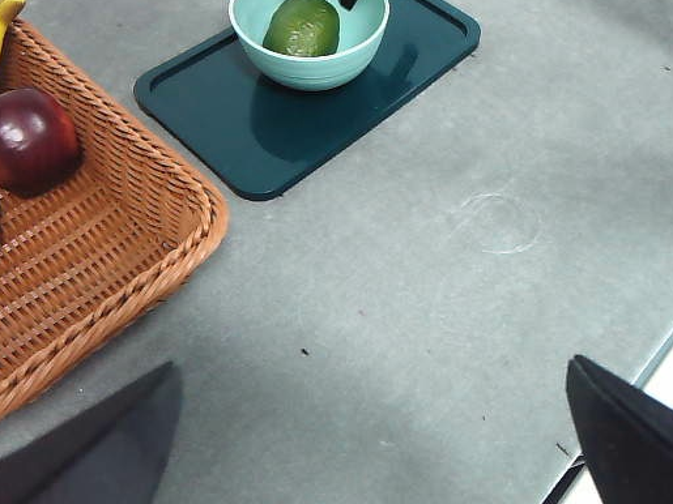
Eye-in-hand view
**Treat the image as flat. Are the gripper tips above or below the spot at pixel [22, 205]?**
Below

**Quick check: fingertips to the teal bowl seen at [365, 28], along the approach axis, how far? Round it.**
40cm

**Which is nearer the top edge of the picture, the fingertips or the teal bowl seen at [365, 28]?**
The teal bowl seen at [365, 28]

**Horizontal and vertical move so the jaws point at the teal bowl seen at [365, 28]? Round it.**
Left by 1cm, then up by 6cm

